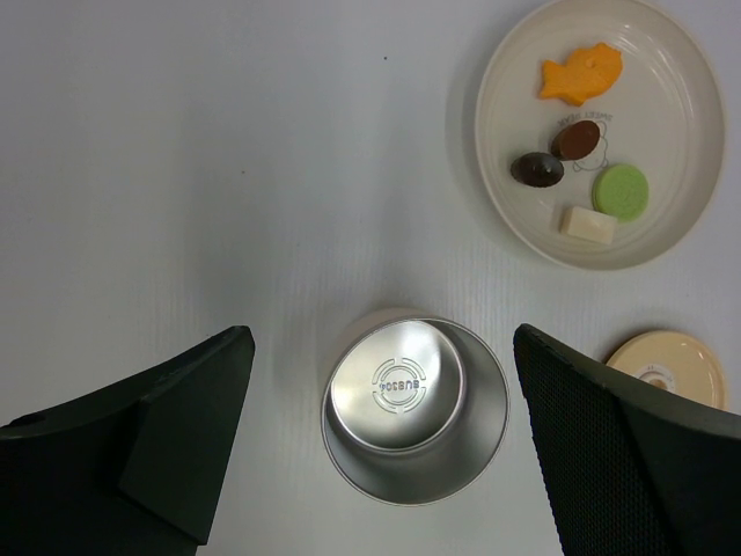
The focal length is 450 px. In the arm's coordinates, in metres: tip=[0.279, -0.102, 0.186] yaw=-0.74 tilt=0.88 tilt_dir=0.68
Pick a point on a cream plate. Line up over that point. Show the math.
Cream plate: at (660, 118)
Going straight down, the gripper lands at: (337, 305)
Offset right in the picture ≈ 0.249 m
Offset up in the picture ≈ 0.142 m
Picture right, in the arm's axes = (cos(yaw), sin(yaw)) = (cos(-0.74), sin(-0.74)) = (0.738, -0.674)
Picture up, in the arm's axes = (-sin(yaw), cos(yaw)) = (0.674, 0.738)
Move = offset right × picture right + offset up × picture up = 0.249 × (0.738, -0.674) + 0.142 × (0.674, 0.738) = (0.279, -0.063) m
Goal = tip + move = (0.279, -0.102) + (0.279, -0.063) = (0.558, -0.165) m
Length of the move = √(0.279² + (-0.063)²) = 0.286 m
Already lined up (within 0.02 m)? 0.286 ≥ 0.02, so no
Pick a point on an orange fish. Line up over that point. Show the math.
Orange fish: at (593, 70)
Going straight down, the gripper lands at: (337, 305)
Offset right in the picture ≈ 0.181 m
Offset up in the picture ≈ 0.168 m
Picture right, in the arm's axes = (cos(yaw), sin(yaw)) = (cos(-0.74), sin(-0.74)) = (0.738, -0.674)
Picture up, in the arm's axes = (-sin(yaw), cos(yaw)) = (0.674, 0.738)
Move = offset right × picture right + offset up × picture up = 0.181 × (0.738, -0.674) + 0.168 × (0.674, 0.738) = (0.247, 0.002) m
Goal = tip + move = (0.279, -0.102) + (0.247, 0.002) = (0.526, -0.100) m
Length of the move = √(0.247² + 0.002²) = 0.247 m
Already lined up (within 0.02 m)? 0.247 ≥ 0.02, so no
